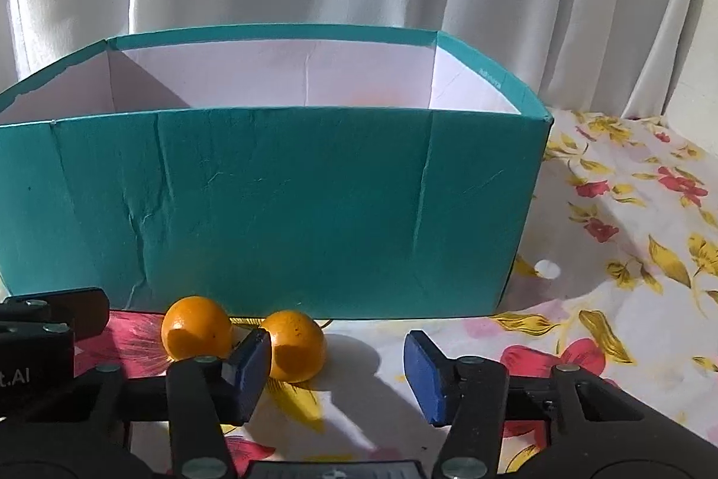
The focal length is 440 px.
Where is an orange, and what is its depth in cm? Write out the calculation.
Location: (297, 338)
Edge pixels: (289, 310), (302, 381)
Size in pixels = sqrt((302 - 289)**2 + (381 - 310)**2) = 72 px
Real size ~ 3.1 cm
Depth = focal length * real size / size in pixels = 440 * 3.1 / 72 = 18.9 cm
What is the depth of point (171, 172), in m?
0.168
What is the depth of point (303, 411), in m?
0.177
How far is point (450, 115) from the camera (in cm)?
15.8
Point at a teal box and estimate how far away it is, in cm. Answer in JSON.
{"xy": [320, 170], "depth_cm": 17.0}
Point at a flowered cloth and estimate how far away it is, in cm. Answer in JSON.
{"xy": [658, 272], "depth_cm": 25.5}
